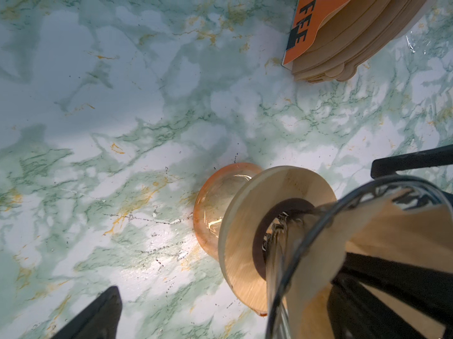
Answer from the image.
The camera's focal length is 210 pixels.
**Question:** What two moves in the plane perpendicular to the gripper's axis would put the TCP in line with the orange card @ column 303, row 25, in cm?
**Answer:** right 8.5, up 11.8

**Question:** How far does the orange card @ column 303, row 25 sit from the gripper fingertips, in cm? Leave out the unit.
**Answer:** 24.4

